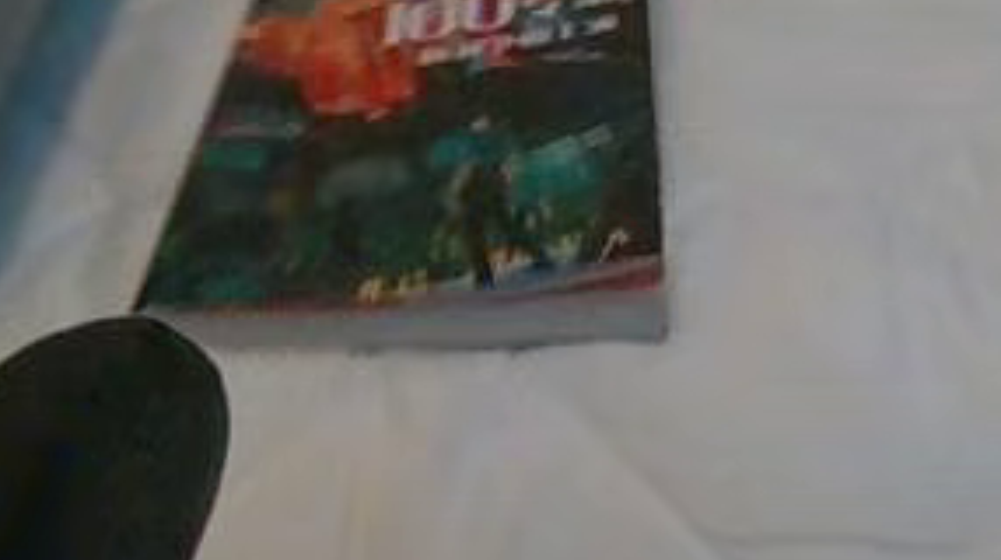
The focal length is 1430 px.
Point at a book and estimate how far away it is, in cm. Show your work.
Pixel: (428, 120)
Opposite edges: (205, 125), (657, 111)
Apparent size = sqrt((657 - 205)^2 + (125 - 111)^2) = 452 px
True size ≈ 14.5 cm
Distance = focal length * true size / apparent size = 1430 * 14.5 / 452 = 45.9 cm
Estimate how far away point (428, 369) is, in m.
0.38
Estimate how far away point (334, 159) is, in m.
0.43
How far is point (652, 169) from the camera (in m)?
0.40
